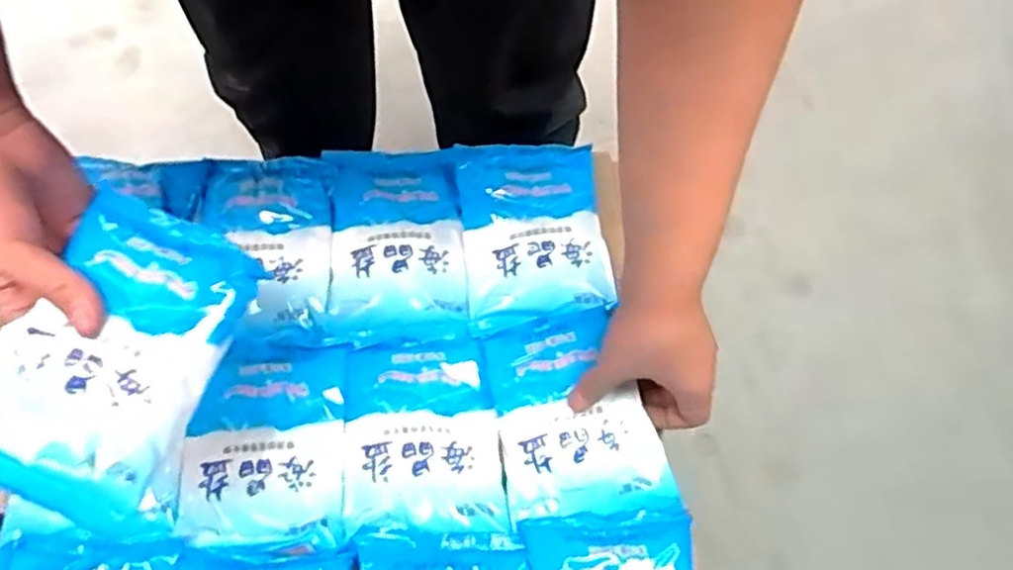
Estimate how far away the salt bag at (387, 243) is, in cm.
60.0
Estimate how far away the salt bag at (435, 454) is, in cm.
53.5
